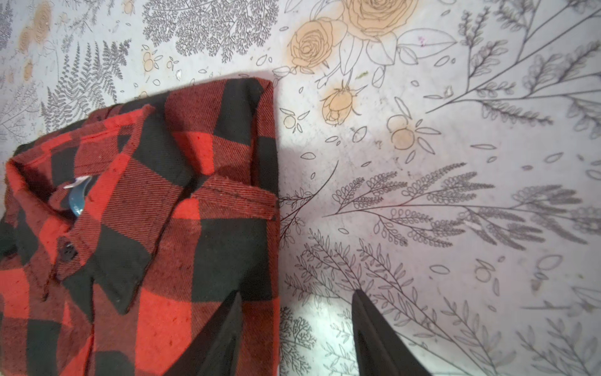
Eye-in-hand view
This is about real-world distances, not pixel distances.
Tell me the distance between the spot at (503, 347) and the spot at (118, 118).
0.225 m
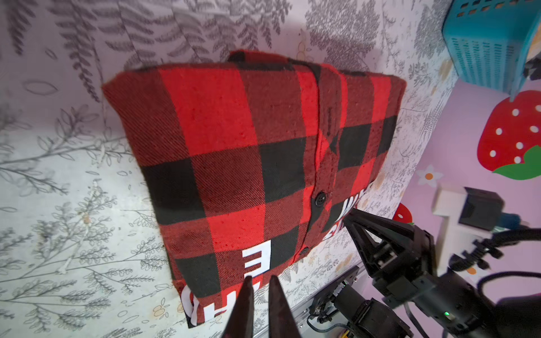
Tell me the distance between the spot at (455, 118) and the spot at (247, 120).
0.659 m
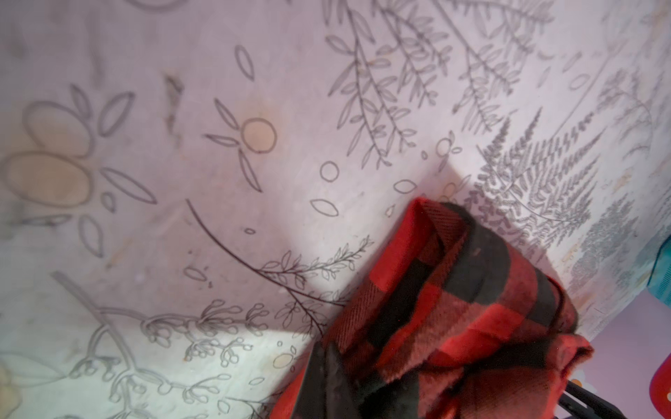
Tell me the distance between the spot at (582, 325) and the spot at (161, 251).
0.572 m
